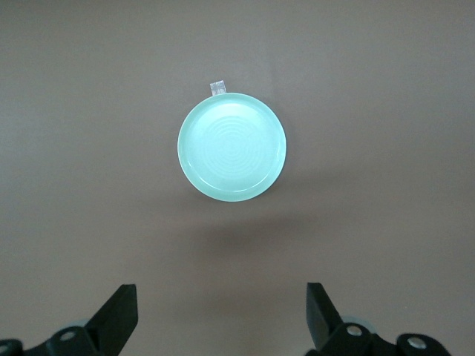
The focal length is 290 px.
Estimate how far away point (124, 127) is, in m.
0.501
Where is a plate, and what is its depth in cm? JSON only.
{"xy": [231, 137], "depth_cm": 49.8}
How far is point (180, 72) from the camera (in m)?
0.483
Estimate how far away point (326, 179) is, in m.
0.507
